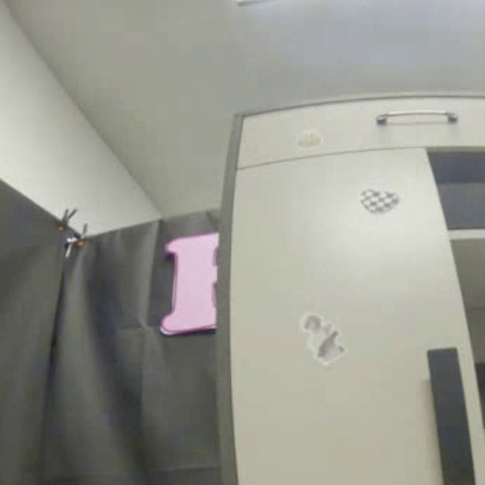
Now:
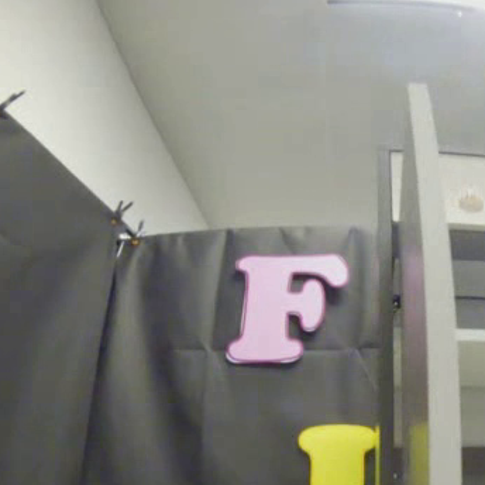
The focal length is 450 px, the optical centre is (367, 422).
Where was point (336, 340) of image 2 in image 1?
hidden
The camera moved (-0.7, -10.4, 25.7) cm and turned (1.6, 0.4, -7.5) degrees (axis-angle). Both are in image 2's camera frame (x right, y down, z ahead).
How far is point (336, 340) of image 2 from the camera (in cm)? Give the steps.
Match in image 1: hidden, so can't triangulate
Estimated depth ≈ 48.1 cm
